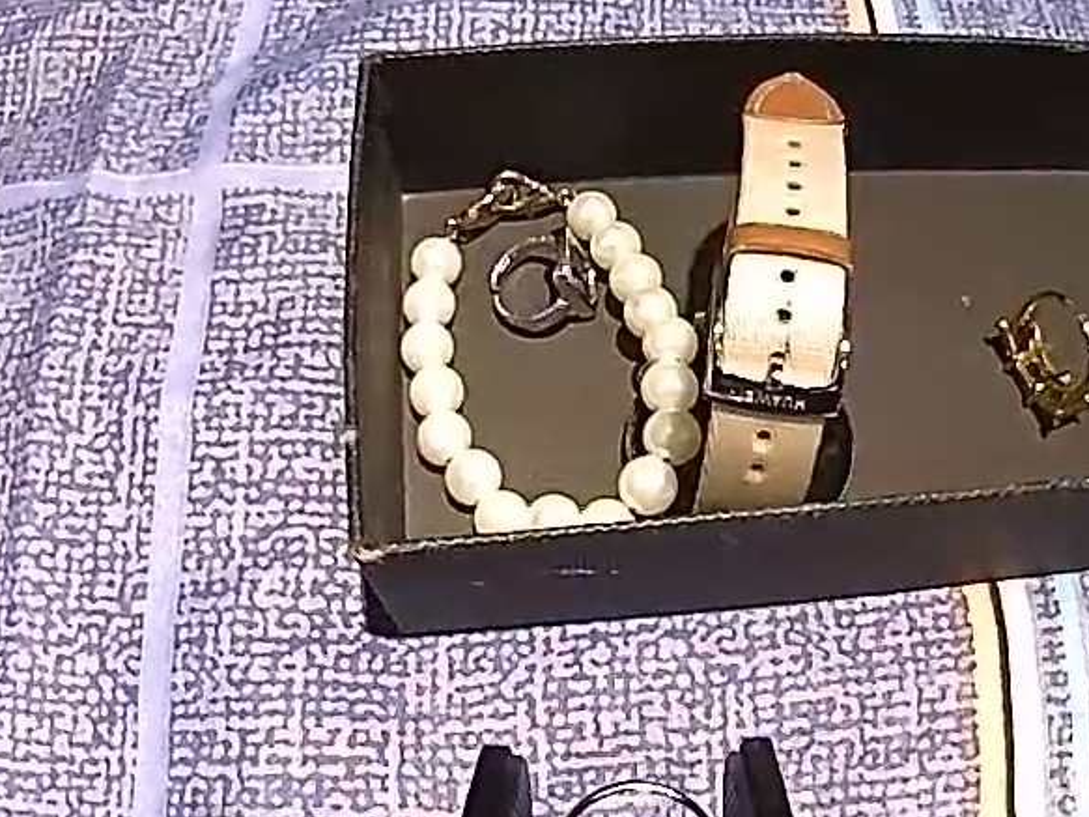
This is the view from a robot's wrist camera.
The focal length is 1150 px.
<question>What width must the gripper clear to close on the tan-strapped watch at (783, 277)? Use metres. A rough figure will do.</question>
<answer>0.02</answer>
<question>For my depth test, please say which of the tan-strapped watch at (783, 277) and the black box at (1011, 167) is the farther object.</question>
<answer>black box</answer>
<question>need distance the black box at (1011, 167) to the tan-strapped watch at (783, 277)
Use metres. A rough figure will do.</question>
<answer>0.11</answer>
